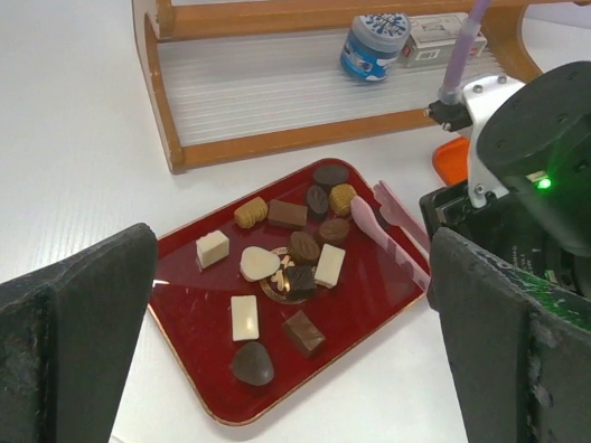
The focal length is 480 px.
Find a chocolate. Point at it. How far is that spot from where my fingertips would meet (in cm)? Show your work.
Where the fingertips would meet: pixel (291, 234), depth ≈ 14.9 cm
Chocolate: pixel (307, 337), depth ≈ 40.2 cm
Forward = object depth − fingertip depth = 40.2 − 14.9 = 25.3 cm
Right of the fingertips ≈ 0.3 cm
Down from the fingertips ≈ 11.6 cm
Straight-line distance = √(forward² + right² + down²) = √(25.3² + 0.3² + 11.6²) = 27.8 cm
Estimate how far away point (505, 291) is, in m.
0.093
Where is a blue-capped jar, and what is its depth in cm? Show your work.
Pixel: (380, 31)
Edge pixels: (348, 35), (398, 52)
Size in the image = √((398 − 348)² + (52 − 35)²) = 53 px
Real size ≈ 5.9 cm
Depth = focal length × real size / size in the image = 480 × 5.9 / 53 = 53.4 cm
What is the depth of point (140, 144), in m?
0.480
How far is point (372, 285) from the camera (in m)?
0.454
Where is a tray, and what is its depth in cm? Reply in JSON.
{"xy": [349, 309], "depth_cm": 43.8}
